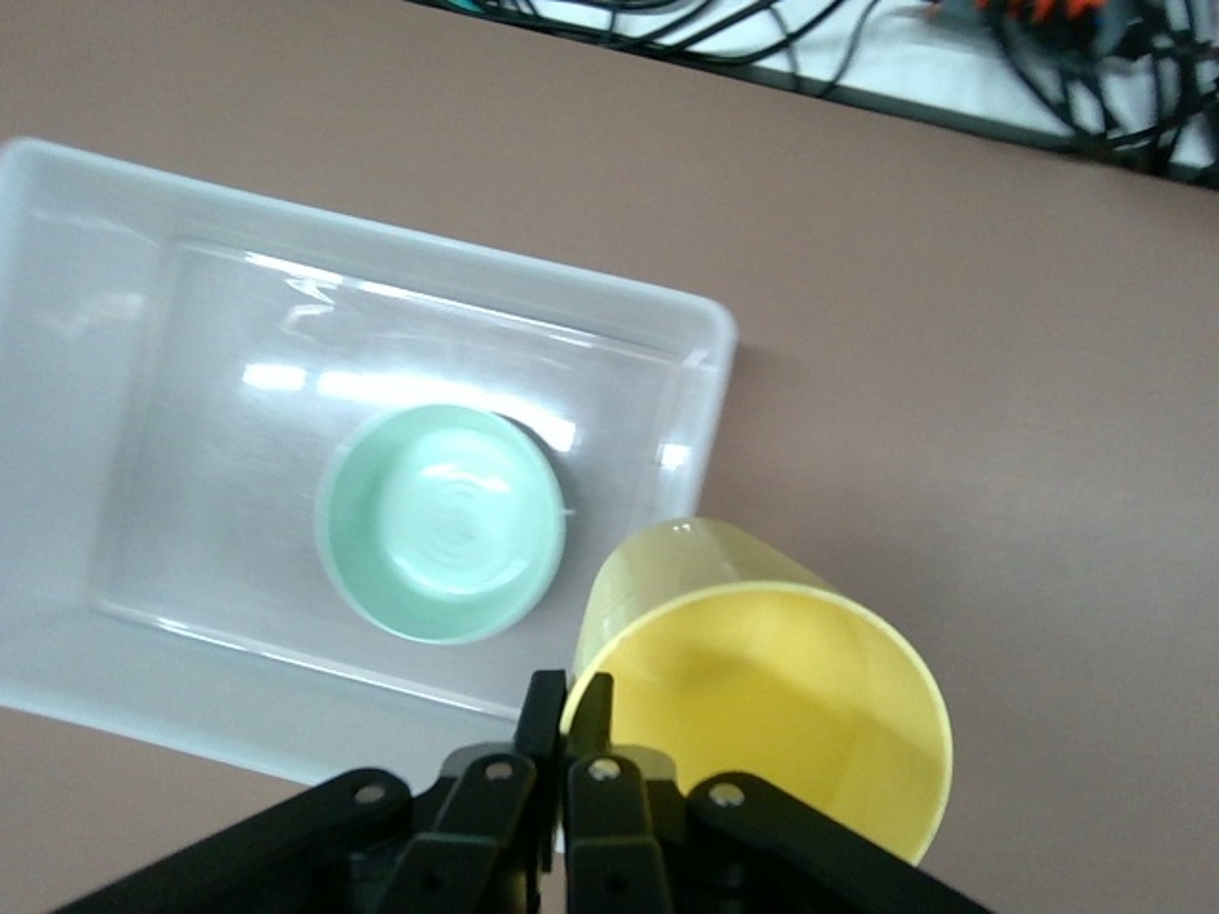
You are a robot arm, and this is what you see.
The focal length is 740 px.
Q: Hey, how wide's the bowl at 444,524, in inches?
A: roughly 5.3 in
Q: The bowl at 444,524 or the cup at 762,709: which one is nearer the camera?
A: The cup sits closer.
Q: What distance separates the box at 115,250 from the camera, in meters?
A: 0.379 m.
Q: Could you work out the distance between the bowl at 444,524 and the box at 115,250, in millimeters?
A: 221 mm
